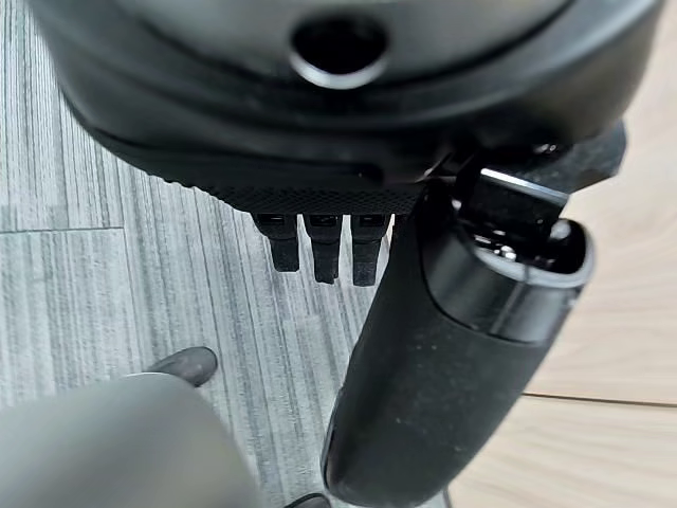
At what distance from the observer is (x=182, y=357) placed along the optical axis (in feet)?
1.715

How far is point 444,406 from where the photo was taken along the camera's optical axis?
6.9cm

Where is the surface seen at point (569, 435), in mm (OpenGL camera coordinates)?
(296, -233, -443)

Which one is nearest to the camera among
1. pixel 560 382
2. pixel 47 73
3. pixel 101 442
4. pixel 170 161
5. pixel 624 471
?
pixel 170 161

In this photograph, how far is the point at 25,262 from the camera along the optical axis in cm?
48.9

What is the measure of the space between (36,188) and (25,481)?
582 millimetres

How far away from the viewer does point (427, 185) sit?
6.6 cm

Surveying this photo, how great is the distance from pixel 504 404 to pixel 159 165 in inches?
3.32

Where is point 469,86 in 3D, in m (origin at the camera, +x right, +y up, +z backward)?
(0.016, 0.025, -0.044)

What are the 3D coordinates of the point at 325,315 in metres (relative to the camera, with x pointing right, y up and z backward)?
(-0.059, -0.102, -0.656)

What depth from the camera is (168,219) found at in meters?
0.581

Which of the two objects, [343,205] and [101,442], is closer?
[343,205]

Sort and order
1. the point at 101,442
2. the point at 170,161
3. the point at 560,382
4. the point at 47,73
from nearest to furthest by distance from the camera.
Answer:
the point at 170,161, the point at 101,442, the point at 560,382, the point at 47,73

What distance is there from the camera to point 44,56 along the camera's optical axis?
55.5cm

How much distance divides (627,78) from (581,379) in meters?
0.486

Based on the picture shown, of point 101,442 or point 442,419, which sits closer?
point 442,419

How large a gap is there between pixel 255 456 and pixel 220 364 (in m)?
0.169

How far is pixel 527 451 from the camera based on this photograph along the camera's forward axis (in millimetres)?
509

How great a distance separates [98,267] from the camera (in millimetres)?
526

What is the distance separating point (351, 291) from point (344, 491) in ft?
1.967

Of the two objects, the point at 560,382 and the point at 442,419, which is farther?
the point at 560,382

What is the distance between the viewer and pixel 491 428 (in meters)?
0.072

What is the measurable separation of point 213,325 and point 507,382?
1.926 ft
